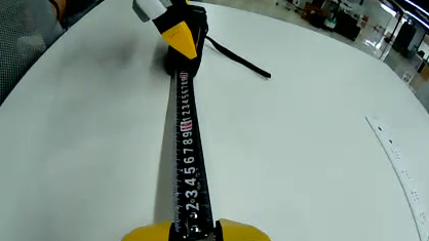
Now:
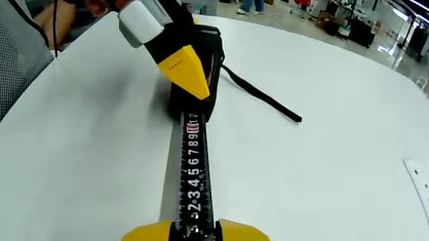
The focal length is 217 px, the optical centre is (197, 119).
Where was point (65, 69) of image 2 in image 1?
[77, 38]
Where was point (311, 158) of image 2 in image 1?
[278, 103]
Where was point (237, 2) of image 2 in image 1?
out of view
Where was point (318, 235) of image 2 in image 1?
[286, 154]
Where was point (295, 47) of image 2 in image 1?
[272, 29]
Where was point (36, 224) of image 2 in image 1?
[60, 141]
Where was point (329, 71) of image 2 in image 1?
[302, 48]
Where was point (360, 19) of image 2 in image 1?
[346, 13]
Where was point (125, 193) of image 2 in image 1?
[135, 116]
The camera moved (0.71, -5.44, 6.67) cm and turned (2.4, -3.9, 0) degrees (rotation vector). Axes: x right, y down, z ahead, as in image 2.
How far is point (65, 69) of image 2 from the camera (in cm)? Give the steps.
Match in image 1: (77, 38)
Lens distortion: too large to triangulate
Estimated depth: about 28.1 cm
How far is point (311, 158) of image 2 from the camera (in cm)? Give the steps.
Match in image 1: (278, 103)
Lens distortion: too large to triangulate
Estimated depth: about 21.6 cm
